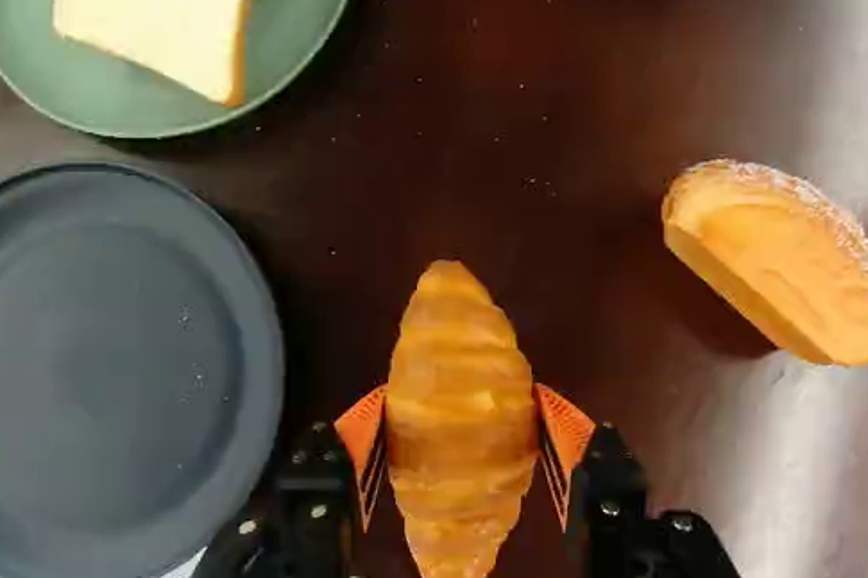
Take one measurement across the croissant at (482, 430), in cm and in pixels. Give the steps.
Real span ≈ 5.8 cm
Endpoints: (387, 436), (535, 428)
Span in the image = √((535 − 387)² + (436 − 428)²) = 148 px
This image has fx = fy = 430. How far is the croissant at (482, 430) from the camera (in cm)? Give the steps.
Distance from the camera = focal length × real span / span in the image = 430 × 5.8 / 148 = 16.9 cm
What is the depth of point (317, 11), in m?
0.26
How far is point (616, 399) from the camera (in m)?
0.26
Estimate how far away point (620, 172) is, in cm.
26.4
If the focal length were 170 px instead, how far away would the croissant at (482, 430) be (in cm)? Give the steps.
Distance from the camera = focal length × real span / span in the image = 170 × 5.8 / 148 = 6.7 cm
